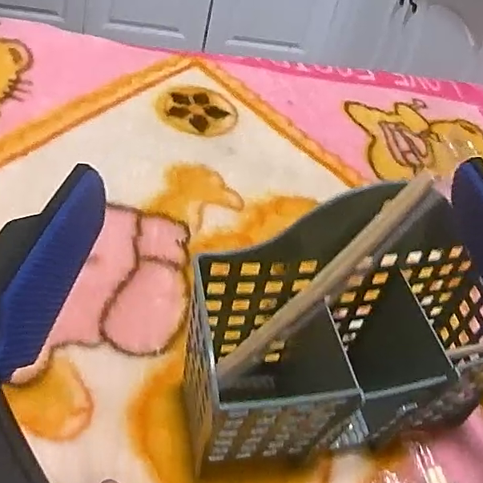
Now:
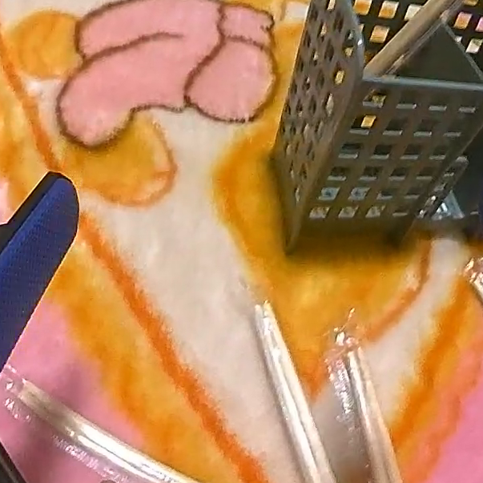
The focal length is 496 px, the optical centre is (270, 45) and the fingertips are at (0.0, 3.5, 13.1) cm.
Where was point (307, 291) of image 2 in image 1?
out of view
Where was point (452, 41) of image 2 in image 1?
[331, 325]
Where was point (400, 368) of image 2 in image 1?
out of view
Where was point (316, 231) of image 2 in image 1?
[218, 466]
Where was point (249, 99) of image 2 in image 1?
[161, 329]
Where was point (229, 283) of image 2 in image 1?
out of view
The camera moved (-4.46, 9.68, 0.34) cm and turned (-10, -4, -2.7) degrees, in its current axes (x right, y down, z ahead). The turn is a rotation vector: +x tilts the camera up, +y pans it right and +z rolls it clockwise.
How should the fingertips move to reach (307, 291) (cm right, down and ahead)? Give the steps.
Match in image 1: out of view, so can't triangulate
Depth ≈ 20.7 cm
Right of the camera ≈ 1.7 cm
Down from the camera ≈ 11.3 cm
Offset = (right, down, depth) - fingertips = (1.7, 11.3, 20.7) - (0.0, 3.5, 13.1) = (1.7, 7.8, 7.6) cm
Is that point where the fingertips would close? no
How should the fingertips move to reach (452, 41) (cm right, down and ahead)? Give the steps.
Match in image 1: (331, 325)
Lens distortion: too large to triangulate
Depth ≈ 21.2 cm
Right of the camera ≈ 8.2 cm
Down from the camera ≈ -0.2 cm
Offset = (right, down, depth) - fingertips = (8.2, -0.2, 21.2) - (0.0, 3.5, 13.1) = (8.2, -3.7, 8.1) cm
Is that point where the fingertips would close? no
